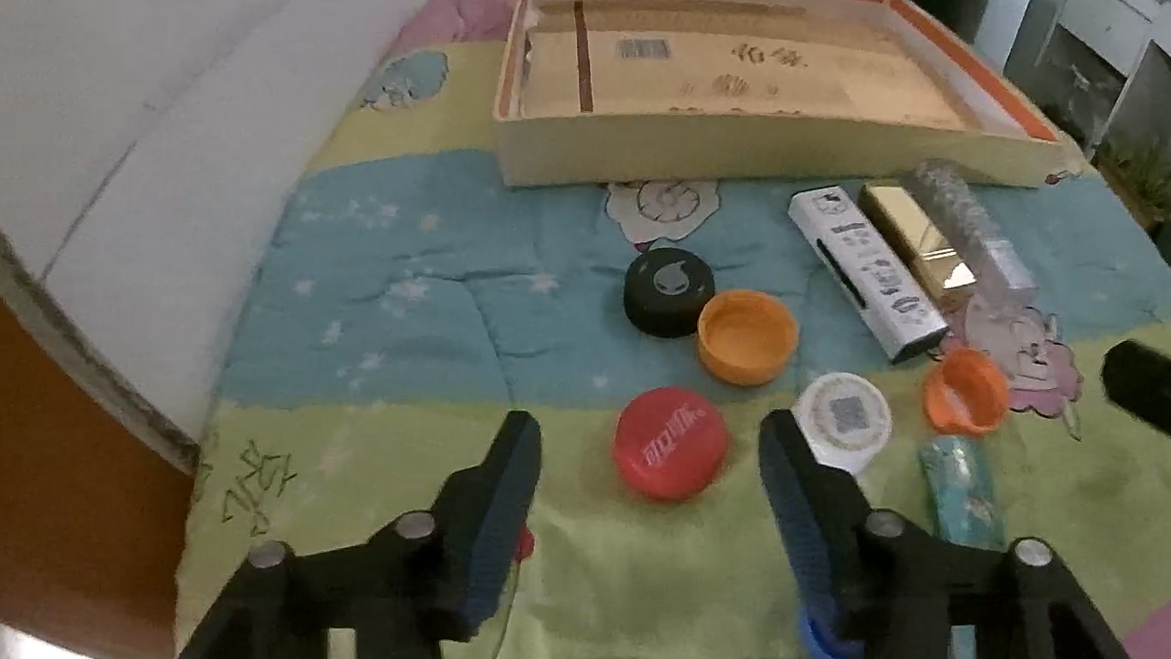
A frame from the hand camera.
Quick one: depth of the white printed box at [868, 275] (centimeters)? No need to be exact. ~17 centimeters
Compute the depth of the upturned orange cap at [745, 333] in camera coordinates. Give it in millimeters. ~161 millimeters
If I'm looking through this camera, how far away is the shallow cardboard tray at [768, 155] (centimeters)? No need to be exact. ~21 centimeters
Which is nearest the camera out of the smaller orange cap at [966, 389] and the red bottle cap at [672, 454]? the red bottle cap
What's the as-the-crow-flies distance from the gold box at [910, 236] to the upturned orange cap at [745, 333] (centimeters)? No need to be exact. ~8 centimeters
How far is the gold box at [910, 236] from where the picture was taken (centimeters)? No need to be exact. ~18 centimeters
